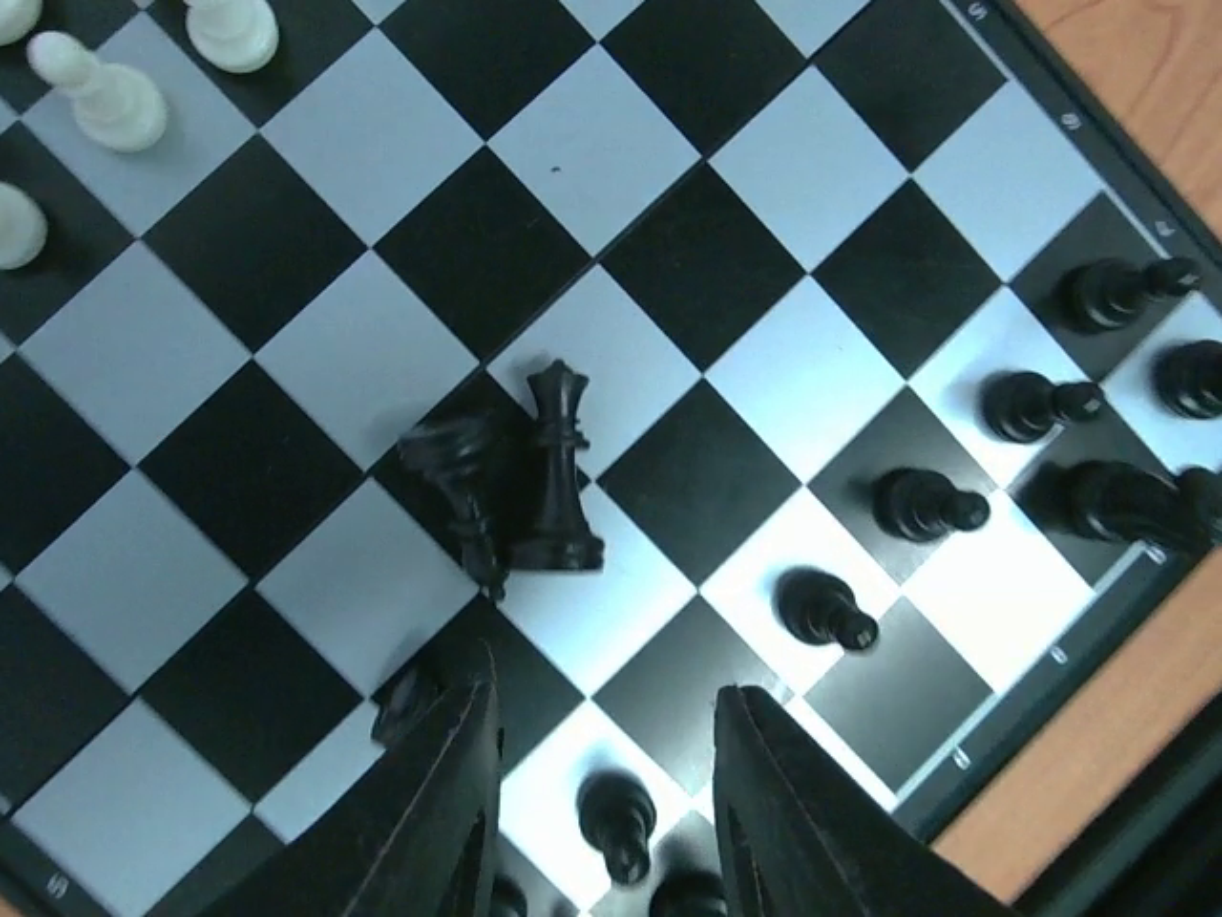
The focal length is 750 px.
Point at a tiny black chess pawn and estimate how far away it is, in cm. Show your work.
Position in the image: (816, 602)
Opposite edges: (822, 644), (833, 576)
Size in the image = √((833 - 822)² + (644 - 576)²) = 69 px
Real size ≈ 1.4 cm
Depth = focal length × real size / size in the image = 750 × 1.4 / 69 = 15.2 cm
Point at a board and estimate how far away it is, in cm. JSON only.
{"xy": [787, 218], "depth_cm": 15.6}
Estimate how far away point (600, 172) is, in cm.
15.3
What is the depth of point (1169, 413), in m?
0.165
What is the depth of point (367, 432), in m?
0.149
